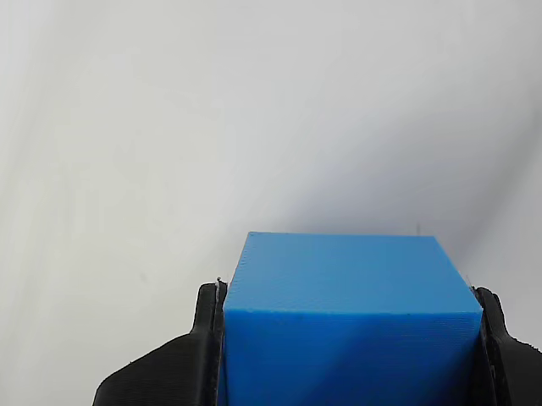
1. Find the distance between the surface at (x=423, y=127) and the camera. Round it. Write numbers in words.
Eighteen centimetres.
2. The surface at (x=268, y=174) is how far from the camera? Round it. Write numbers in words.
Nineteen centimetres.
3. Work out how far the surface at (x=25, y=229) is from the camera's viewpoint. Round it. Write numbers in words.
Nineteen centimetres.
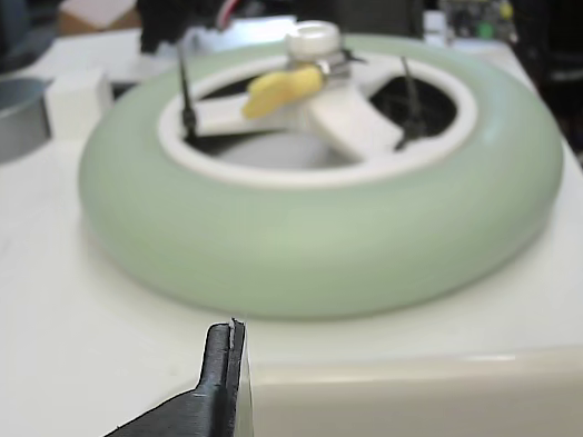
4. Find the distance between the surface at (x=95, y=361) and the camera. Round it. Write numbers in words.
Thirty-four centimetres.
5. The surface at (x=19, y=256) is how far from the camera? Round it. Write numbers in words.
Forty-two centimetres.
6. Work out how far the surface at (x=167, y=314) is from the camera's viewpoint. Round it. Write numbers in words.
Thirty-seven centimetres.
